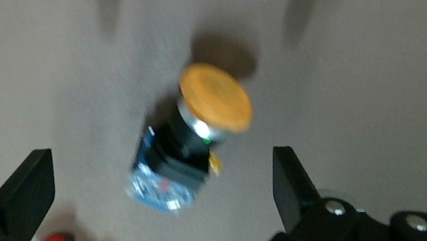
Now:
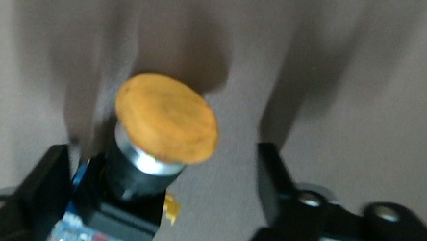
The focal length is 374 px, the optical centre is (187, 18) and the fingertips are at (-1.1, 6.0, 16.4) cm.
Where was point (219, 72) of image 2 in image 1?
[249, 63]
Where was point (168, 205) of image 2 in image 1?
[215, 162]
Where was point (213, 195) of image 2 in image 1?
[247, 157]
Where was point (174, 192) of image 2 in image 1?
[218, 154]
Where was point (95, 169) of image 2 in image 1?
[159, 133]
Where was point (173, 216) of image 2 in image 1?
[217, 171]
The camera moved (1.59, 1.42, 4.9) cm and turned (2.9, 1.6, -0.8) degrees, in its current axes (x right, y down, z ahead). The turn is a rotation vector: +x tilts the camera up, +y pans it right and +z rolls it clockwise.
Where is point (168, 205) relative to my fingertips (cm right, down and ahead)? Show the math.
Match in image 1: (215, 162)
Lens distortion: small
With the camera's turn undone = (215, 162) rotated by (-2.9, -1.6, 0.8) degrees = (203, 184)
Parallax in x = 203 − 168 = 35 px
Pixels from centre = 203 − 187 = 16 px
Depth = (focal length × move right − pixels from centre × move ahead) / parallax = (374 × 1.59 − 16 × 4.9) / 35 = (594.66 − 78.4) / 35 = 516.26 / 35 = 14.8 cm
Right of the camera = (x − centre x) × depth / focal length = (168 − 187) × 14.8 / 374 = -0.8 cm
Down from the camera = (y − centre y) × depth / focal length = (205 − 18) × 14.8 / 374 = 7.4 cm
Offset = (right, down, depth) − fingertips = (-0.8, 7.4, 14.8) − (-1.1, 6.0, 16.4) = (0.3, 1.4, -1.6) cm
Would the fingertips close on that exact spot? maybe
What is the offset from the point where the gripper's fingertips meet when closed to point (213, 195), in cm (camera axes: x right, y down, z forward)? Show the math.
Match in image 1: (247, 157)
Lens distortion: small
With the camera's turn undone = (247, 157) rotated by (-2.9, -1.6, 0.8) degrees = (235, 179)
Parallax in x = 235 − 213 = 22 px
Pixels from centre = 235 − 187 = 48 px
Depth = (focal length × move right − pixels from centre × move ahead) / parallax = (374 × 1.59 − 48 × 4.9) / 22 = (594.66 − 235.2) / 22 = 359.46 / 22 = 16.3 cm
Right of the camera = (x − centre x) × depth / focal length = (213 − 187) × 16.3 / 374 = 1.1 cm
Down from the camera = (y − centre y) × depth / focal length = (195 − 18) × 16.3 / 374 = 7.7 cm
Offset = (right, down, depth) − fingertips = (1.1, 7.7, 16.3) − (-1.1, 6.0, 16.4) = (2.2, 1.7, -0.1) cm
Would the fingertips close on that exact spot? no
